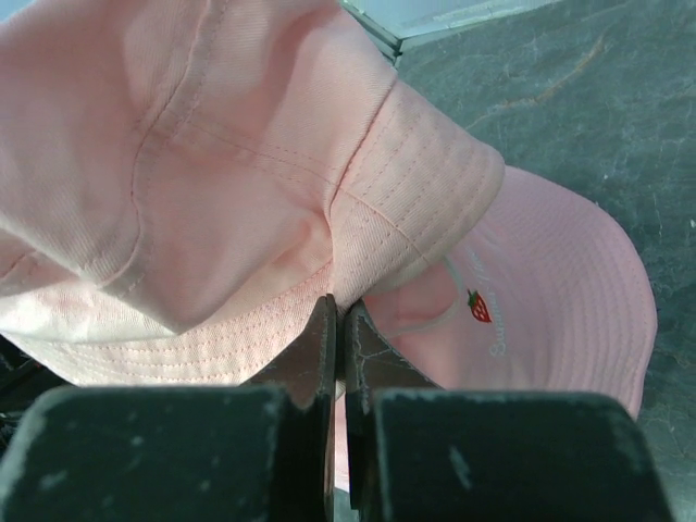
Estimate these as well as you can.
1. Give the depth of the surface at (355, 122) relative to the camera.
0.133 meters
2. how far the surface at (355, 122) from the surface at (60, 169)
0.088 meters
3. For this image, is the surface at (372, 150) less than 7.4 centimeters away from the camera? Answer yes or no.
no
